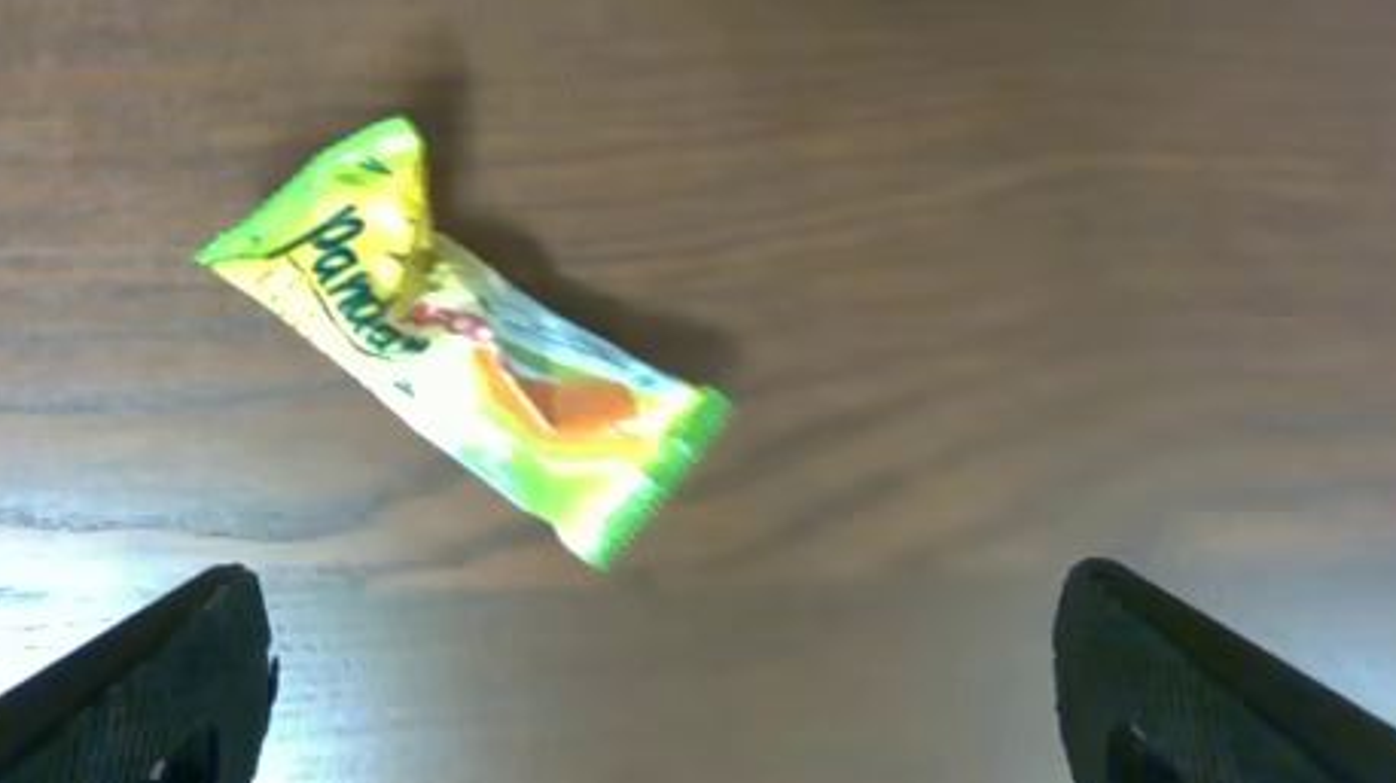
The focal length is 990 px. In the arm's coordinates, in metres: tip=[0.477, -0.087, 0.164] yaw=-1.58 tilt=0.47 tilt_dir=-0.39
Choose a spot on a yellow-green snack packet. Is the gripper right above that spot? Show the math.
Yellow-green snack packet: pixel (580, 431)
Spot straight below the gripper: (536, 422)
Gap right in the picture ~ 0.011 m
Gap up in the picture ~ -0.002 m
Picture right, in the arm's axes = (cos(yaw), sin(yaw)) = (cos(-1.58), sin(-1.58)) = (-0.009, -1.000)
Picture up, in the arm's axes = (-sin(yaw), cos(yaw)) = (1.000, -0.009)
Move = gap right * picture right + gap up * picture up = 0.011 * (-0.009, -1.000) + (-0.002) * (1.000, -0.009) = (-0.002, -0.011) m
Target = tip + move = (0.477, -0.087) + (-0.002, -0.011) = (0.475, -0.098) m
Length of the move = sqrt((-0.002)**2 + (-0.011)**2) = 0.011 m
Lined up (within 0.02 m)? 0.011 < 0.02, so yes
